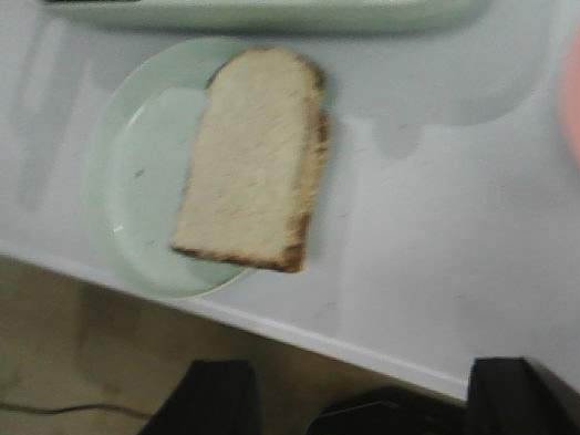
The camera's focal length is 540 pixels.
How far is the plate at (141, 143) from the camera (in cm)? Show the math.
Real size ≈ 17.6 cm
Edges: (164, 51), (164, 297)
Size in the image = 297 - 51 = 246 px
Depth = focal length × real size / size in the image = 540 × 17.6 / 246 = 38.6 cm
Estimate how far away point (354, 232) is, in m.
0.325
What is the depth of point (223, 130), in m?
0.354
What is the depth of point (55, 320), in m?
1.576
